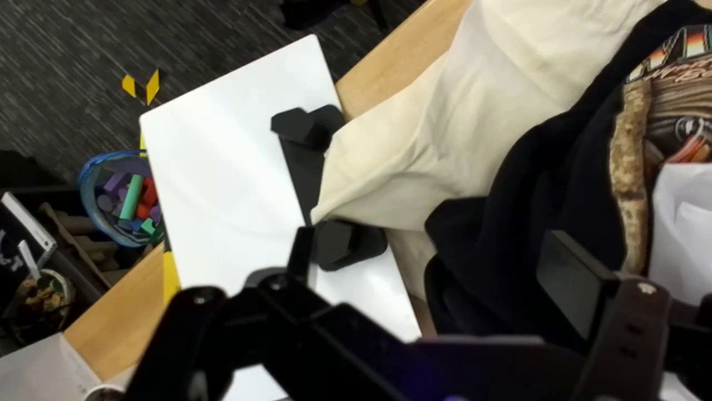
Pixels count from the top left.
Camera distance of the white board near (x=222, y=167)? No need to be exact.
0.40 metres
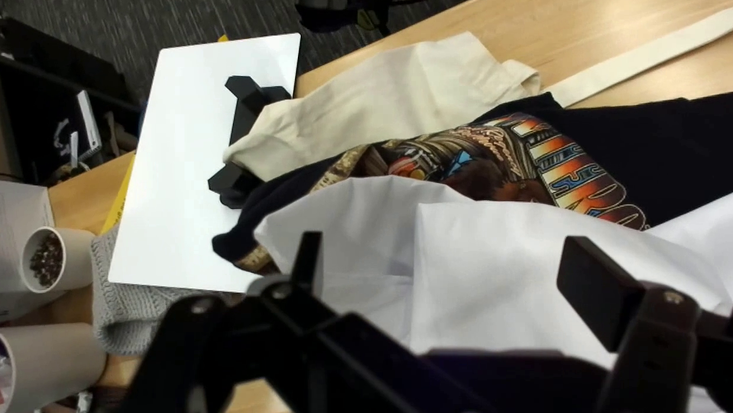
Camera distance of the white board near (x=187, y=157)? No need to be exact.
0.50 metres
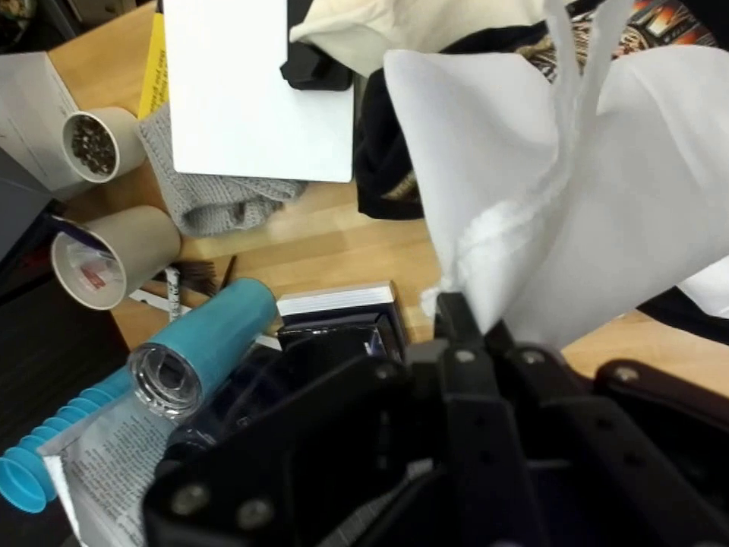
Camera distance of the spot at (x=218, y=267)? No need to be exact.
0.69 metres
